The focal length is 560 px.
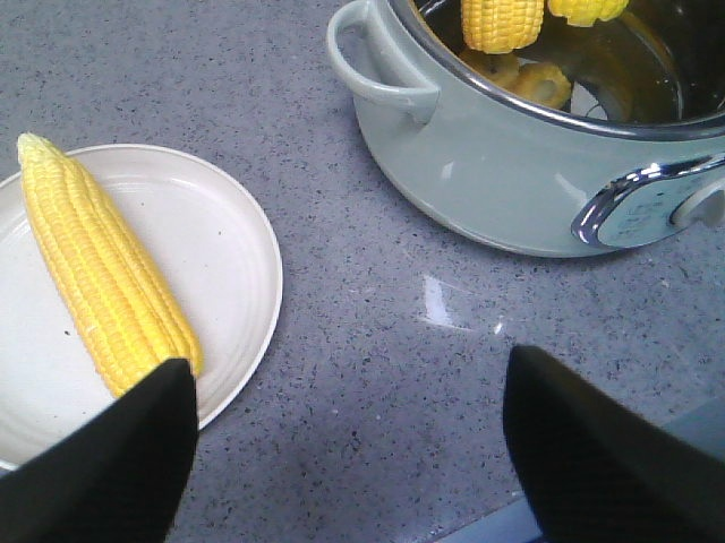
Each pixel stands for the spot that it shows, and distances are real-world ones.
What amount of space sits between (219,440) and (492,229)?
0.638 feet

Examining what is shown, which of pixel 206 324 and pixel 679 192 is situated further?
pixel 206 324

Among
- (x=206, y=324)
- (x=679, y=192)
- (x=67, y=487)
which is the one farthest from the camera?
(x=206, y=324)

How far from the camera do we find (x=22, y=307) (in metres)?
0.326

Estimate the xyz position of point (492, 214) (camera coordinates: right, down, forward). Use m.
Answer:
(0.079, -0.018, 0.317)

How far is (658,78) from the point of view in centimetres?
38.2

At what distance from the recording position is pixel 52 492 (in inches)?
2.77

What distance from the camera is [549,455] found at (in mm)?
99

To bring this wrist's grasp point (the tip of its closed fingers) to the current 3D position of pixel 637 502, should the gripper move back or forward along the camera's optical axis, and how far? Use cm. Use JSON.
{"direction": "back", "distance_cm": 4.9}

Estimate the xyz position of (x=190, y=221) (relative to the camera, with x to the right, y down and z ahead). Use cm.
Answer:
(-10.3, -1.6, 35.8)

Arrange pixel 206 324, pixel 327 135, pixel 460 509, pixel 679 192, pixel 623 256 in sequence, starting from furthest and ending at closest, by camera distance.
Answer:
pixel 327 135, pixel 623 256, pixel 206 324, pixel 460 509, pixel 679 192

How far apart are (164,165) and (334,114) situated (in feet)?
0.434

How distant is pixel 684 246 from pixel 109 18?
0.468 meters

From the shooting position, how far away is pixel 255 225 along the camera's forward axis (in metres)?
0.347

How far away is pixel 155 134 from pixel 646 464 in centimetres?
39.0

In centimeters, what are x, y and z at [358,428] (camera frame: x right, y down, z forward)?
(0.3, 10.3, 31.8)

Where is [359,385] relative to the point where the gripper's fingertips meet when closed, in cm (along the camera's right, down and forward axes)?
(0.4, 5.1, 20.9)

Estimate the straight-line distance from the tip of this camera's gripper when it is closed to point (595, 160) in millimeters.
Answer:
199

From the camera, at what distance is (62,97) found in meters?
0.414

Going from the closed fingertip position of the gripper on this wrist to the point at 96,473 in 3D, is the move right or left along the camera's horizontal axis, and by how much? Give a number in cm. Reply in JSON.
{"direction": "left", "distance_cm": 3.4}

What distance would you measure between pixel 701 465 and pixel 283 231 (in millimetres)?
315

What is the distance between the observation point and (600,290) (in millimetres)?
368

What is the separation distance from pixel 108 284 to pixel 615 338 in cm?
29.9

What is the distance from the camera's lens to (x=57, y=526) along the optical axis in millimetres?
64

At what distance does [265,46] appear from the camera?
453 millimetres

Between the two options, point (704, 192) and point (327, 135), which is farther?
point (327, 135)

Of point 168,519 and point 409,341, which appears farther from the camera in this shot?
point 409,341
